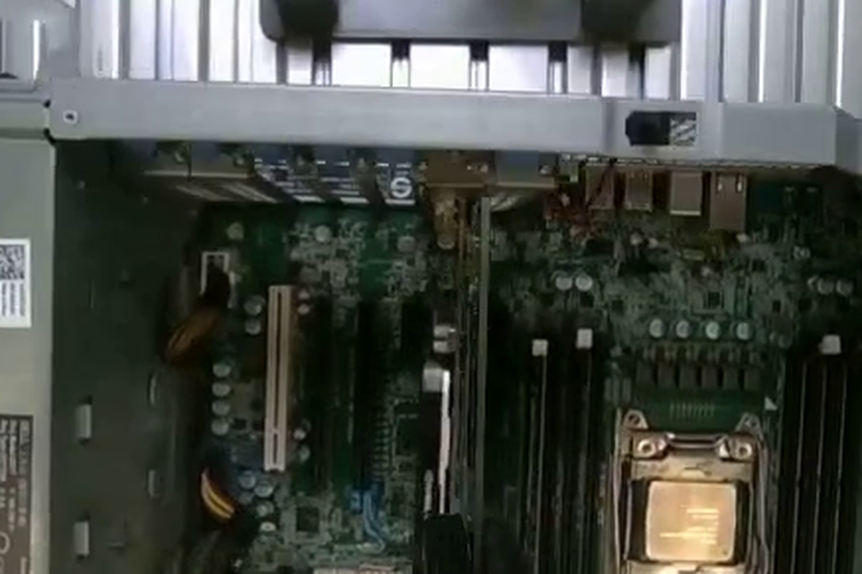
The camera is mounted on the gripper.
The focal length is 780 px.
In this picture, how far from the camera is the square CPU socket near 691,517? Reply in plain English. Along the camera's viewing axis, the square CPU socket near 691,517 is 367mm out.
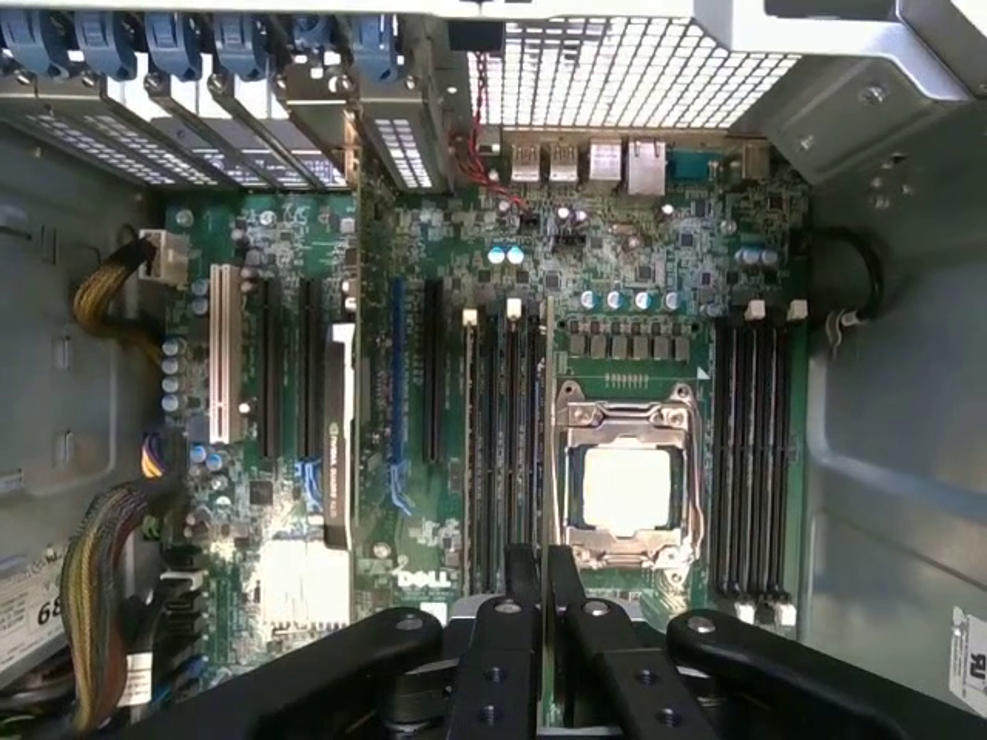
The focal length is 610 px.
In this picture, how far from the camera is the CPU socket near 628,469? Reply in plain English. Along the camera's viewing axis, the CPU socket near 628,469 is 298mm out.
